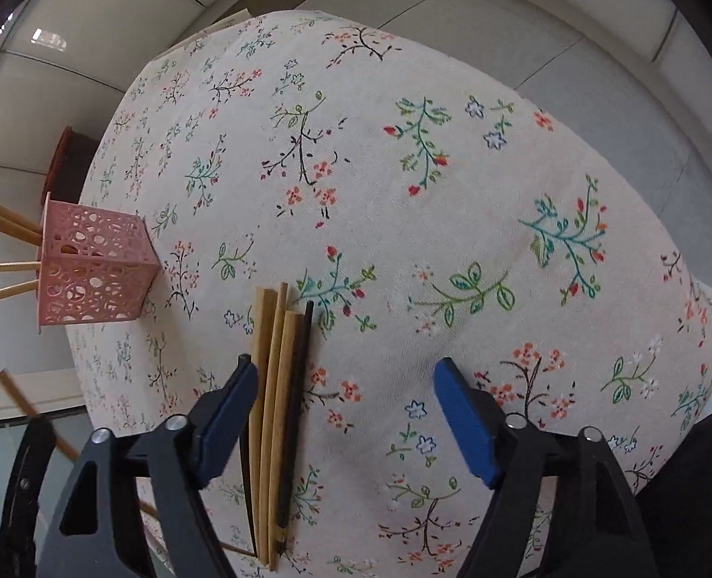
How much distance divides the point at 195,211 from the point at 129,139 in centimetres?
20.0

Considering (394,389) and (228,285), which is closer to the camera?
(394,389)

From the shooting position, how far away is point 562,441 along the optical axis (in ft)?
0.21

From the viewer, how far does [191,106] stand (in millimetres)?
190

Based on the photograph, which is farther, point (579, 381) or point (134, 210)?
point (134, 210)

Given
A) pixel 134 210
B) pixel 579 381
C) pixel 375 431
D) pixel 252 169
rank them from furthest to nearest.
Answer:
pixel 134 210 > pixel 252 169 > pixel 375 431 > pixel 579 381

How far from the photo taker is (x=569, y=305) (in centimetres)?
9.8

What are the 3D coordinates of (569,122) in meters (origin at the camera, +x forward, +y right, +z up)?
(0.095, 0.105, 0.081)

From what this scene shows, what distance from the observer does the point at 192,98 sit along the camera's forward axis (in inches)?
7.53

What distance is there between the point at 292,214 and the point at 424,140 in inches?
2.99

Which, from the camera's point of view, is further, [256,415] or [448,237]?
[256,415]

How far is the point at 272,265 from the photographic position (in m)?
0.15

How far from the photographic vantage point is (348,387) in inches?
5.26

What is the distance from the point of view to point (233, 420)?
0.08 m

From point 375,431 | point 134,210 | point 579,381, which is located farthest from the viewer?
point 134,210

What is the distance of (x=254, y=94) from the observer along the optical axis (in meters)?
0.16

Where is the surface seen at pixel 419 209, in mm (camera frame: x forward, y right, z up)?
(122, 28, 35)

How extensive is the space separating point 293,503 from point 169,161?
280 mm

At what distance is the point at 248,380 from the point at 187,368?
115 mm

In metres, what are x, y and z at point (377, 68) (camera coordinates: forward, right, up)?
(0.128, 0.013, 0.124)

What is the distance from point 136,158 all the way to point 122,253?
0.14 m

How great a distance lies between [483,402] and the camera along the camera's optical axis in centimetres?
8.3
